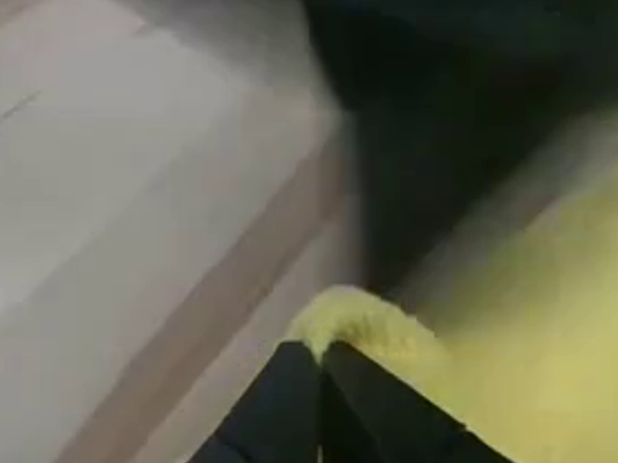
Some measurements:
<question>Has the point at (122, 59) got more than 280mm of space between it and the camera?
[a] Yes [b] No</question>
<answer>[b] No</answer>
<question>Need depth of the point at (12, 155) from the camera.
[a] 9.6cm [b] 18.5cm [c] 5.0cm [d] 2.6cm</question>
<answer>[b] 18.5cm</answer>
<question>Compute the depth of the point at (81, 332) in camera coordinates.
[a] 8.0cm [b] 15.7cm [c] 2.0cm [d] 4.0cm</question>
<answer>[b] 15.7cm</answer>
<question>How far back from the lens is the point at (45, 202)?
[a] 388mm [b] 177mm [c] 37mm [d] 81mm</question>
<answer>[b] 177mm</answer>
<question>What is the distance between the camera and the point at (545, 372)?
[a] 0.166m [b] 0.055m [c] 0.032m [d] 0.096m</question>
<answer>[a] 0.166m</answer>
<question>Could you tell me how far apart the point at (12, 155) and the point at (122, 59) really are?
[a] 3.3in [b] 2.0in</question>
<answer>[b] 2.0in</answer>
